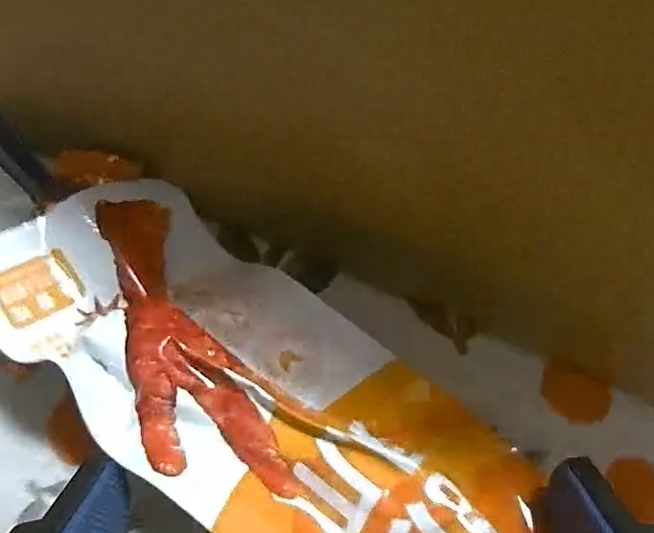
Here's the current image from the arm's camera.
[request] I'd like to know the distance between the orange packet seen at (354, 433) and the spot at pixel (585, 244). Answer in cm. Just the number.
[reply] 6.0
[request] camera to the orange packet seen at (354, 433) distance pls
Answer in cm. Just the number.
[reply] 11.2
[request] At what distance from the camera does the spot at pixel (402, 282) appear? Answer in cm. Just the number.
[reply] 15.3
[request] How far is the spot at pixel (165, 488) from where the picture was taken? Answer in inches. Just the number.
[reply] 3.9
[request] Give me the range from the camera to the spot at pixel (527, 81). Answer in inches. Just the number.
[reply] 3.6
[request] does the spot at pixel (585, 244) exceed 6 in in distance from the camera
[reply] Nope
